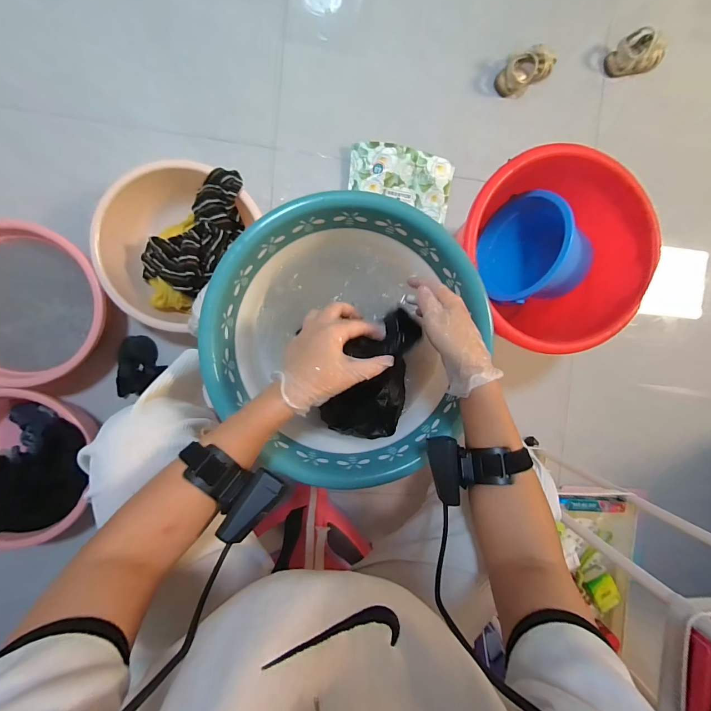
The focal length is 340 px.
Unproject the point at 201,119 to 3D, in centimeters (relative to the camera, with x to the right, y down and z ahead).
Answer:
(-67.1, -103.5, 149.3)

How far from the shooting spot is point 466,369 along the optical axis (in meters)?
0.348

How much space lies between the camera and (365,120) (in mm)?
839

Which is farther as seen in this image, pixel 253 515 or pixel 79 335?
pixel 79 335

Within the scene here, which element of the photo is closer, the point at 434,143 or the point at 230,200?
the point at 230,200

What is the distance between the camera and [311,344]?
14.64 inches

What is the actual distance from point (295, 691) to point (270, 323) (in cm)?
43.0

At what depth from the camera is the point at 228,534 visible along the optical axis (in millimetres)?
314

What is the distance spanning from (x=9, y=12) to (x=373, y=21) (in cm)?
94.6

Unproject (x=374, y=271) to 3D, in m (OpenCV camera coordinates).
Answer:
(0.031, -0.132, 0.530)

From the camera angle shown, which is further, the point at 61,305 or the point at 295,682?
the point at 61,305

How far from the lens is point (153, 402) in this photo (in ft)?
1.257

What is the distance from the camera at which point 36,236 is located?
2.097 ft

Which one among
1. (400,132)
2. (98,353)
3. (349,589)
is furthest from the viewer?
(400,132)

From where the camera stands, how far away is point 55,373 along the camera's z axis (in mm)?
679

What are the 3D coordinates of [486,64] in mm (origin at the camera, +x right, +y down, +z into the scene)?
(316, -696, 796)

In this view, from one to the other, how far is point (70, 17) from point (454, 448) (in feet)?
5.286

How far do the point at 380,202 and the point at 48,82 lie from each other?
4.019 feet

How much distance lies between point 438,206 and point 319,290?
45.6 centimetres

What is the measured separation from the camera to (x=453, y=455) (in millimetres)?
363

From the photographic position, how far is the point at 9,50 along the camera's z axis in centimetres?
89.8

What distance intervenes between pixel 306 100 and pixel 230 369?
703 millimetres

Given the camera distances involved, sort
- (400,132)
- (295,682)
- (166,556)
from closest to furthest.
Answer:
(295,682)
(166,556)
(400,132)
